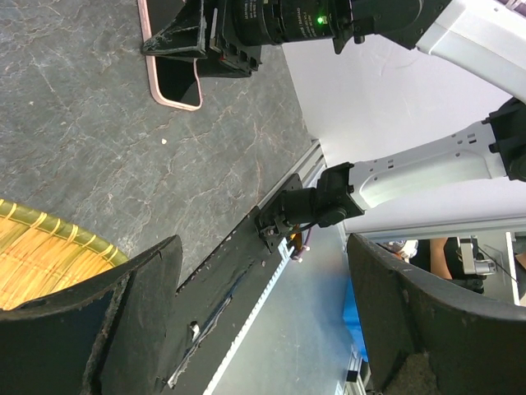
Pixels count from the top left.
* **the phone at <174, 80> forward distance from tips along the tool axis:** 28 cm
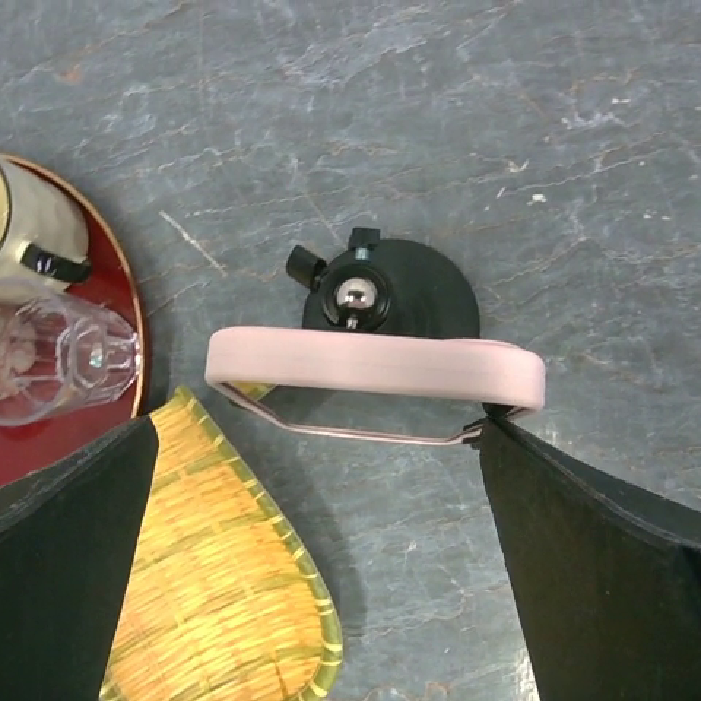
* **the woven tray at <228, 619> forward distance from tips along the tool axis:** 3 cm
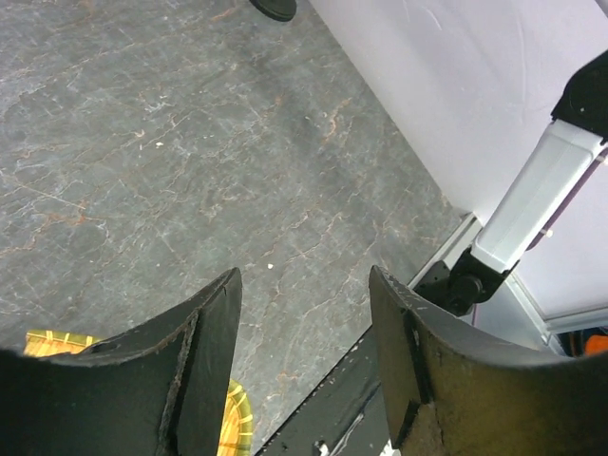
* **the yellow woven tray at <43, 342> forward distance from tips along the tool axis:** 3 cm
